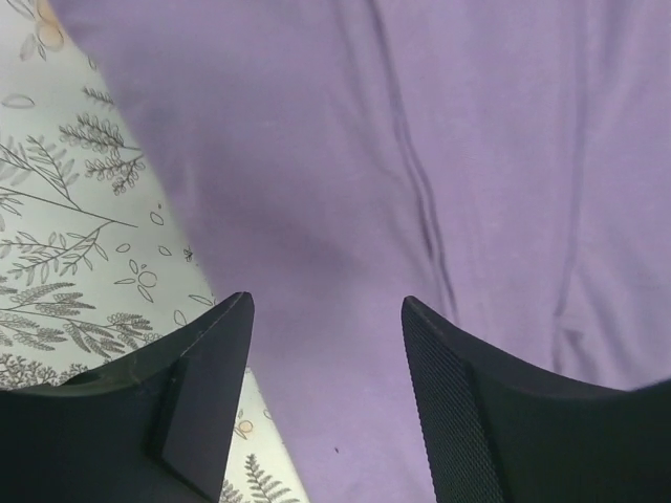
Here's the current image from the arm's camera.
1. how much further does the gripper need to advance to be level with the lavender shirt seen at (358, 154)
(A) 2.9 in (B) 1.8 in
A
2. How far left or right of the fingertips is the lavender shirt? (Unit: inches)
0.6 in to the right
